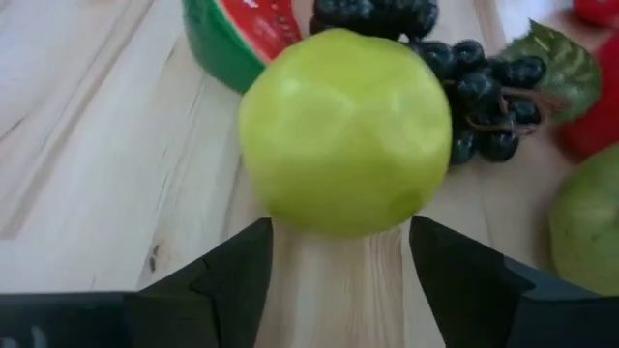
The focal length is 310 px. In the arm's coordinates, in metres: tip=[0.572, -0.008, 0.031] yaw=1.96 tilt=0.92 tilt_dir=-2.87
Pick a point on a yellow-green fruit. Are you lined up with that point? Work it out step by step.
Yellow-green fruit: at (345, 130)
Spot straight below the gripper: (341, 231)
Gap right in the image ~ -0.006 m
Gap up in the image ~ 0.013 m
Image right, in the arm's axes = (cos(yaw), sin(yaw)) = (cos(1.96), sin(1.96)) = (-0.379, 0.925)
Image up, in the arm's axes = (-sin(yaw), cos(yaw)) = (-0.925, -0.379)
Move = gap right * image right + gap up * image up = -0.006 * (-0.379, 0.925) + 0.013 * (-0.925, -0.379) = (-0.010, -0.010) m
New position = tip + move = (0.572, -0.008) + (-0.010, -0.010) = (0.562, -0.018) m
Length of the move = sqrt((-0.010)**2 + (-0.010)**2) = 0.014 m
Lined up (within 0.02 m)? 0.014 < 0.02, so yes
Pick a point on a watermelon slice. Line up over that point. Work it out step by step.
Watermelon slice: at (242, 35)
Spot straight below the gripper: (341, 231)
Gap right in the image ~ -0.044 m
Gap up in the image ~ 0.090 m
Image right, in the arm's axes = (cos(yaw), sin(yaw)) = (cos(1.96), sin(1.96)) = (-0.379, 0.925)
Image up, in the arm's axes = (-sin(yaw), cos(yaw)) = (-0.925, -0.379)
Move = gap right * image right + gap up * image up = -0.044 * (-0.379, 0.925) + 0.090 * (-0.925, -0.379) = (-0.067, -0.075) m
New position = tip + move = (0.572, -0.008) + (-0.067, -0.075) = (0.505, -0.083) m
Length of the move = sqrt((-0.067)**2 + (-0.075)**2) = 0.101 m
Lined up before the move (within 0.02 m)? 0.101 >= 0.02, so no
